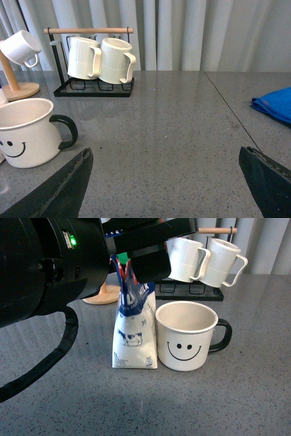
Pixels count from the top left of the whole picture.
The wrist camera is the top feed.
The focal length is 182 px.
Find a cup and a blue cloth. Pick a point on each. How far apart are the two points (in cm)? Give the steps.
Cup: pixel (26, 131), depth ≈ 25.1 cm
Blue cloth: pixel (275, 104), depth ≈ 41.6 cm
Offset across the image ≈ 47.0 cm
Depth offset = 41.6 - 25.1 = 16.5 cm
Straight-line distance = √(offset across the image² + depth offset²) = √(47.0² + 16.5²) = 49.8 cm
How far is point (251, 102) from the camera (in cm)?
47.9
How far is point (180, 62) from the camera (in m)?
0.73
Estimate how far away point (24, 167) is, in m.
0.28
